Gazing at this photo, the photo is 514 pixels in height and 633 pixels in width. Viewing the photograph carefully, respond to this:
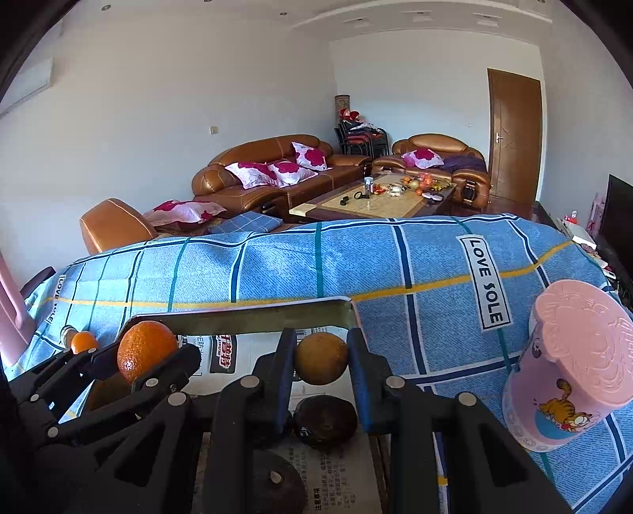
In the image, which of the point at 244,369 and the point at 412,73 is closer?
the point at 244,369

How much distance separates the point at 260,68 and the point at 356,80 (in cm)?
183.9

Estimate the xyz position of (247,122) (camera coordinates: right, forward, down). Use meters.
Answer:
(-0.872, 2.451, -1.812)

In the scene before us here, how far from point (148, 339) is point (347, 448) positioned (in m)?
0.136

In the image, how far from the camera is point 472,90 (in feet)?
7.688

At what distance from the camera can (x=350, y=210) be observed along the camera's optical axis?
1.366 metres

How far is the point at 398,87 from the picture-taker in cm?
294.5

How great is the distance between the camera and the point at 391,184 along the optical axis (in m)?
1.712

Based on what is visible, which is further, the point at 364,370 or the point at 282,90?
the point at 282,90

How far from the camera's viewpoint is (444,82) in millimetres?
2513

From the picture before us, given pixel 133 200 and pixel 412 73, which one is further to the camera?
pixel 412 73

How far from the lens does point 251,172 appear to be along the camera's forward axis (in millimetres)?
2022

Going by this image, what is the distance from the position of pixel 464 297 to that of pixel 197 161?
269.6cm

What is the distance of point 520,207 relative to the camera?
2.652 meters

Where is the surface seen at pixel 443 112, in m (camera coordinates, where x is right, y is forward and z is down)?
(1.931, 2.800, -2.479)

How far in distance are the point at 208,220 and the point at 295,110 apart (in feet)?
8.688

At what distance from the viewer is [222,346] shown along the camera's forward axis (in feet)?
0.625

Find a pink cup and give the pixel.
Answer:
(570, 368)

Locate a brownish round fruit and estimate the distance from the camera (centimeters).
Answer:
(321, 358), 10.2 centimeters
